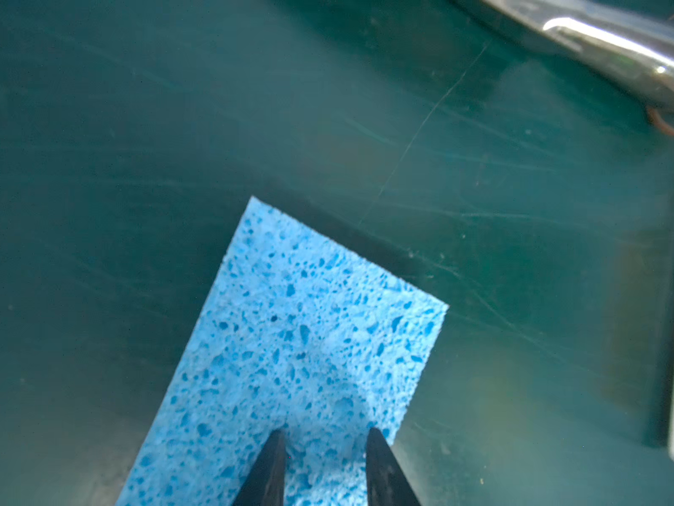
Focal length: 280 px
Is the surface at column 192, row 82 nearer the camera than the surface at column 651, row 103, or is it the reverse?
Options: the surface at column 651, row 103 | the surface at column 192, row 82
the surface at column 192, row 82
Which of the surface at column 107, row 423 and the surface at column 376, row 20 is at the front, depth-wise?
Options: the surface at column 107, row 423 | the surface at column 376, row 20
the surface at column 107, row 423
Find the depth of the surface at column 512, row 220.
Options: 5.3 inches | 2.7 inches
5.3 inches
